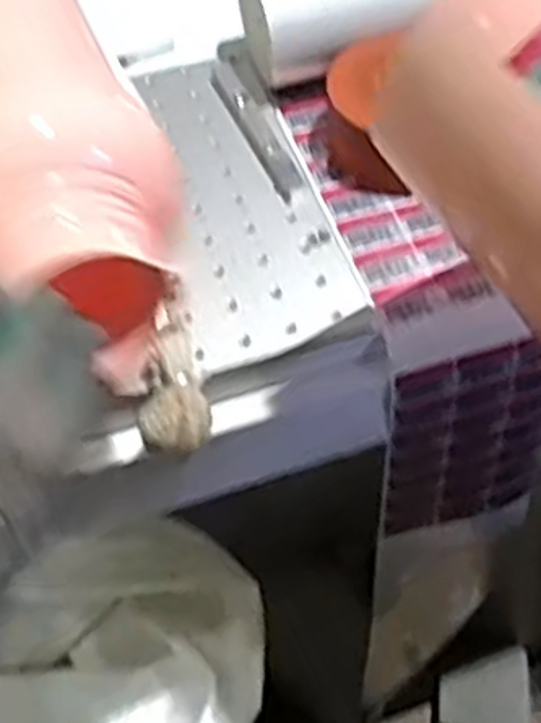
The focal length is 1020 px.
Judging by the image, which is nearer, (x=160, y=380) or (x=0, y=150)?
(x=0, y=150)

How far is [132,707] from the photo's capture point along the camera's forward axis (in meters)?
0.78

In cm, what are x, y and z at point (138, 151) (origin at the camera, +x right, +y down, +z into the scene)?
(-5.7, -9.0, 43.1)

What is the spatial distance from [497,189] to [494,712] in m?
0.70

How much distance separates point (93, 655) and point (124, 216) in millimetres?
532

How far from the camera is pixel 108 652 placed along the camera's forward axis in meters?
0.81

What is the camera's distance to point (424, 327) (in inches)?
21.40

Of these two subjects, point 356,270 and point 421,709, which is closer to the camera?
point 356,270

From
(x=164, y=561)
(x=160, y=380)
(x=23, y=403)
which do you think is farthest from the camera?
(x=164, y=561)

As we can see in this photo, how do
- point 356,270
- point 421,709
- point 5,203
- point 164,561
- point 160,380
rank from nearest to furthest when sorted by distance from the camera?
point 5,203
point 160,380
point 356,270
point 164,561
point 421,709

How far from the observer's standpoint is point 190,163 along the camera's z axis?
60.5 cm

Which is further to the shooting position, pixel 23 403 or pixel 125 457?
pixel 125 457

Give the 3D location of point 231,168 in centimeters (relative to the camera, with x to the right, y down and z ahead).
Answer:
(-2.4, -11.6, 60.1)

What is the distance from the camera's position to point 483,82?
1.154 feet

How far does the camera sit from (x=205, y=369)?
1.699ft

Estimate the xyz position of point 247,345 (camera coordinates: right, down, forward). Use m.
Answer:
(-0.012, -0.010, 0.525)

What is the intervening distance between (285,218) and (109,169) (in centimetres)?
16.9

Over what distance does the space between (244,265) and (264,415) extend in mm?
82

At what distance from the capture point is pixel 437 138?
376 millimetres

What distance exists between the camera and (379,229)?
1.868 ft

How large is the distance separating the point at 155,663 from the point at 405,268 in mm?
390

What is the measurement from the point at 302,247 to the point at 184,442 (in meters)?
0.14

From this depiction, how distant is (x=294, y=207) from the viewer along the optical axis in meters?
0.58
